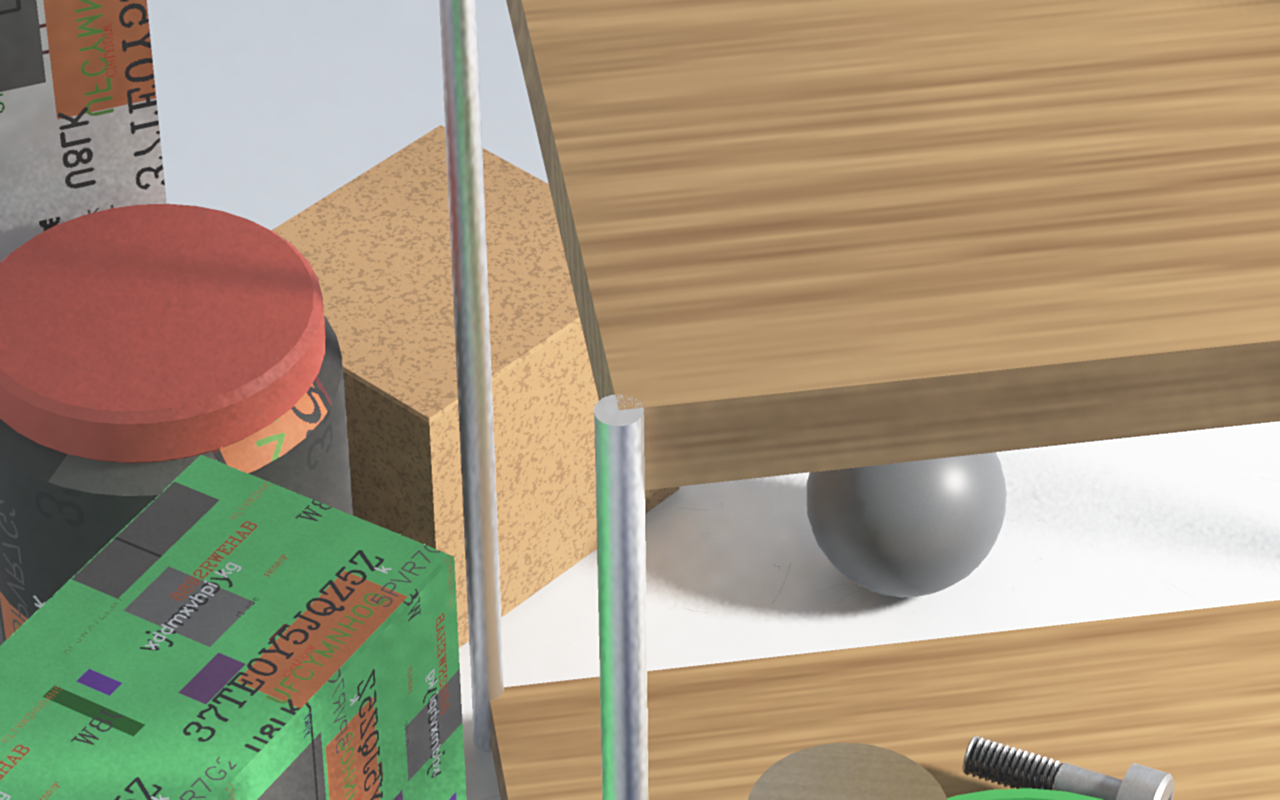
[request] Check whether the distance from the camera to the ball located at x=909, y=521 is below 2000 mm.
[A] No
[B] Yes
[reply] B
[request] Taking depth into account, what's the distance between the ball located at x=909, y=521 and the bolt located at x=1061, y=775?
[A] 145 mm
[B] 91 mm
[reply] B
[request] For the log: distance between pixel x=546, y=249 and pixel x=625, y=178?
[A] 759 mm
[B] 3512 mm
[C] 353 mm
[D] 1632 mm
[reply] C
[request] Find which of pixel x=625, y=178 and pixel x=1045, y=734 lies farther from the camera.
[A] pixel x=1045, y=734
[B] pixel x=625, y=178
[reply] A
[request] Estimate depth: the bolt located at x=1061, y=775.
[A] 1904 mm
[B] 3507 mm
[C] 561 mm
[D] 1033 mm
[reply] D
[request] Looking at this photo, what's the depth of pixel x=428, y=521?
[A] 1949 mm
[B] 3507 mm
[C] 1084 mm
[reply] C
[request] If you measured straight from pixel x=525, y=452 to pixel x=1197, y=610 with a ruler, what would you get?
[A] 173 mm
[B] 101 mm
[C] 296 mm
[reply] A
